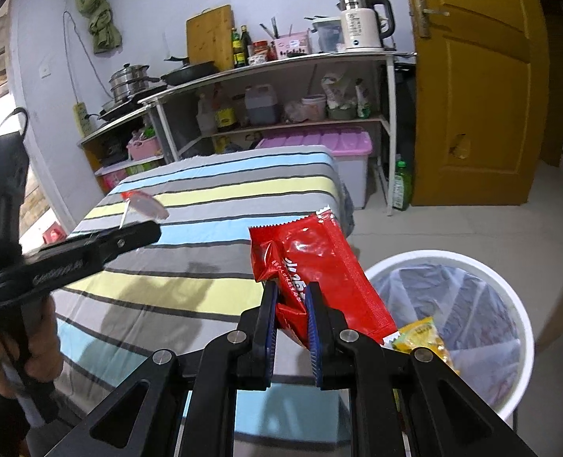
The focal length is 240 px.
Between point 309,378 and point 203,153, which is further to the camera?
point 203,153

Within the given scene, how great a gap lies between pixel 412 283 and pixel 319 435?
237mm

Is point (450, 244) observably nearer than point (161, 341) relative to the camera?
No

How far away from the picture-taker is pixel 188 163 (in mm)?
544

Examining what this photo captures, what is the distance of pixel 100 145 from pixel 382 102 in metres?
1.679

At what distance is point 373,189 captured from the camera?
1.232 m

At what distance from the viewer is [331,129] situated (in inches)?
45.27

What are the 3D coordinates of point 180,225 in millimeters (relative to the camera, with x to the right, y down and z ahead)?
(-153, -4, 346)

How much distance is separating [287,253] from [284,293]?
27 millimetres

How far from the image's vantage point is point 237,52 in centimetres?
102.3

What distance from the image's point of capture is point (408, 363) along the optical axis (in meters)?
0.062

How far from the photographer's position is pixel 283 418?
0.131 metres

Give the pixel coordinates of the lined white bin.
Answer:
(520, 319)

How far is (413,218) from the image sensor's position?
1.010 m

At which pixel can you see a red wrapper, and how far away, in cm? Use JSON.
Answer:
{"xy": [318, 267], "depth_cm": 13.3}

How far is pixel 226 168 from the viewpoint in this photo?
1.581 feet

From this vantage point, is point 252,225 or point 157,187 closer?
point 252,225

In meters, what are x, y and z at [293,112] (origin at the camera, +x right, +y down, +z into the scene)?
(0.058, -0.574, 1.111)

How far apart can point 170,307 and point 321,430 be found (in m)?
0.185
